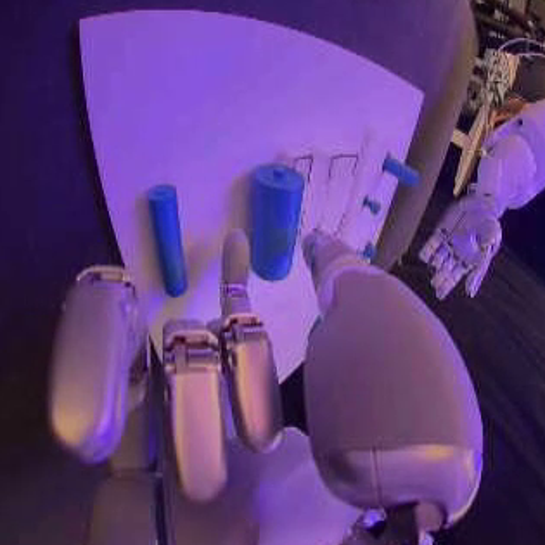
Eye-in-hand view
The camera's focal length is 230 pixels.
Next, the distance between the thin blue rod at pixel (x=168, y=241) and the thick blue peg at pixel (x=277, y=220). Give it in cm. 6 cm
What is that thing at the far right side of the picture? It is a pale robotic hand and arm with its fingers spread.
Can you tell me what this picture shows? A robot hand reaches over a white board holding several blue cylindrical pieces, with another robotic hand off to the right, all under purplish light.
Does the thick blue peg at pixel (x=277, y=220) surpass 1.7 cm in width? Reply YES or NO. YES
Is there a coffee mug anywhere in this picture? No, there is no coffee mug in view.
